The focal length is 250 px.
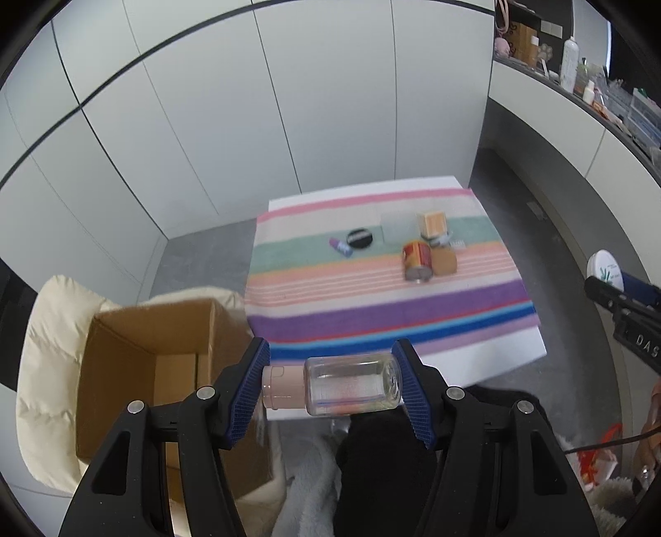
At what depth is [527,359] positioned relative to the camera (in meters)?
0.35

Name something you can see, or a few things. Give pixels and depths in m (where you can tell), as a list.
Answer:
- tan carton (432, 224): 0.494 m
- cream cushion (46, 372)
- red can (417, 260): 0.447 m
- clear box (395, 227)
- striped cloth (372, 302): 0.471 m
- clear bottle (353, 384)

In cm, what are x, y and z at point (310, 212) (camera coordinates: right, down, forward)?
(-4.5, -16.8, 62.5)

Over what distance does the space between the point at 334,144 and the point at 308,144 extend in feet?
0.36

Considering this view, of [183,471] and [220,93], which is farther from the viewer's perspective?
[220,93]

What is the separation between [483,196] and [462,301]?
112.5 cm

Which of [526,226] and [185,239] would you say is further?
[185,239]

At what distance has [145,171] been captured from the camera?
94.6 centimetres

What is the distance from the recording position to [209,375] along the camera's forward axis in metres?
0.26

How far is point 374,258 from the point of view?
1.719ft

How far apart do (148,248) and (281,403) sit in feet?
4.90

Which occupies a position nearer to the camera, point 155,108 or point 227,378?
point 227,378

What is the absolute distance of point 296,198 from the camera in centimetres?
66.3

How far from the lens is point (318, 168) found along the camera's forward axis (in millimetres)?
1092

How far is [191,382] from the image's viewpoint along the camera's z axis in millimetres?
454

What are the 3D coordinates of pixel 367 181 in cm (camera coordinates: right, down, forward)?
(19.2, -47.8, 117.3)

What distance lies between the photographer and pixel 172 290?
114.7 centimetres

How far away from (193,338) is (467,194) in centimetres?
74.0
